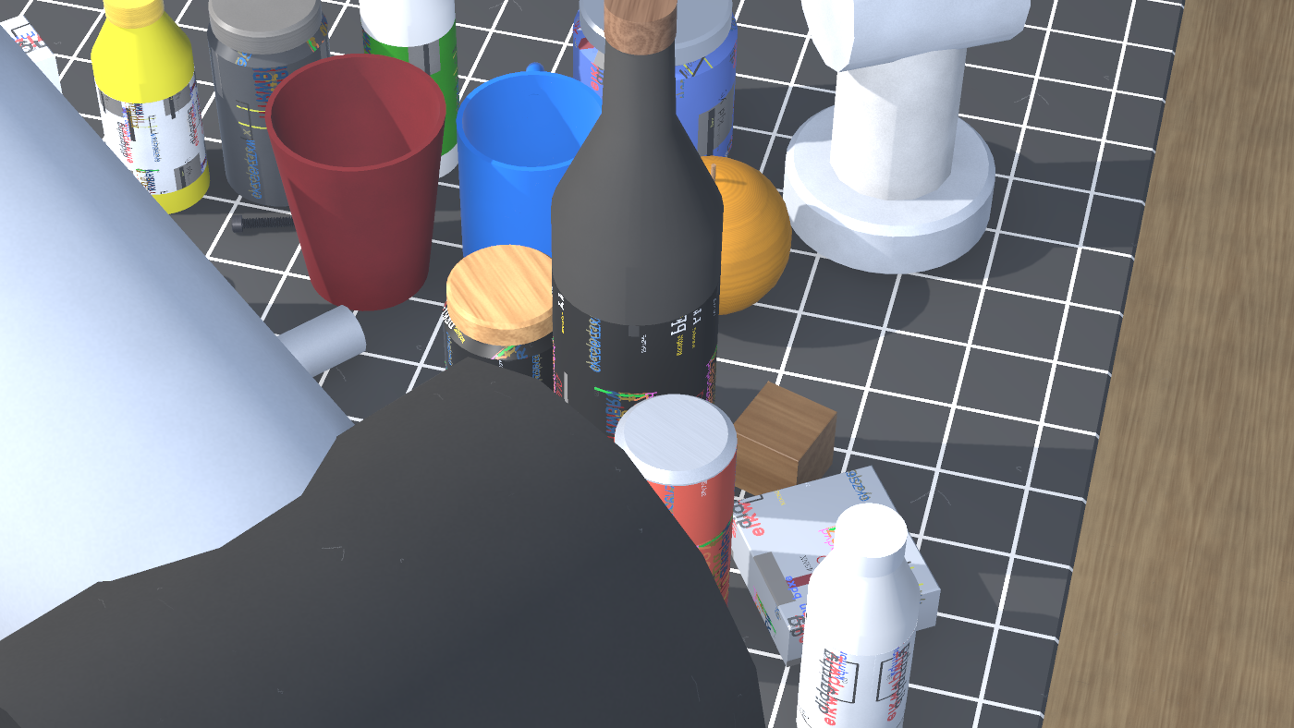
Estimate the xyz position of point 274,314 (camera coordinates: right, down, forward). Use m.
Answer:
(-0.193, -0.026, 1.377)

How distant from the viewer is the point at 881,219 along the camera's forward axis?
138.2cm

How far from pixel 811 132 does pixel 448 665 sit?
1.009m

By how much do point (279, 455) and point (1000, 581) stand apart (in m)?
0.825

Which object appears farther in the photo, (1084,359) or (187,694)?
(1084,359)

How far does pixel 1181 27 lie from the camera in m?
2.742

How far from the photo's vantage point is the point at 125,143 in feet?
4.574

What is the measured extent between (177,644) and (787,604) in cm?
78.8

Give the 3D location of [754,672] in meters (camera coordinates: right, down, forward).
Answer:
(0.019, 0.055, 0.472)

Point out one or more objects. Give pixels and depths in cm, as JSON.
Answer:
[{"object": "bolt", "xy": [259, 223], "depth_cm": 141.6}, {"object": "bottle", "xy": [635, 236], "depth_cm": 113.2}]

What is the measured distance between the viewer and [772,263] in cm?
134.3

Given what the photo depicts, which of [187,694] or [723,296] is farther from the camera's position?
[723,296]

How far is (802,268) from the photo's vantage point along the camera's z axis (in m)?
1.406

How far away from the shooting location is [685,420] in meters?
1.146

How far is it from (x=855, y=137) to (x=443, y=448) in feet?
3.035

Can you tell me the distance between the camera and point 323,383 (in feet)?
4.406

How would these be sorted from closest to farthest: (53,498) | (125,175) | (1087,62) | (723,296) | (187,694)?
1. (187,694)
2. (53,498)
3. (125,175)
4. (723,296)
5. (1087,62)

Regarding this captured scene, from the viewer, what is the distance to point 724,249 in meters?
1.327
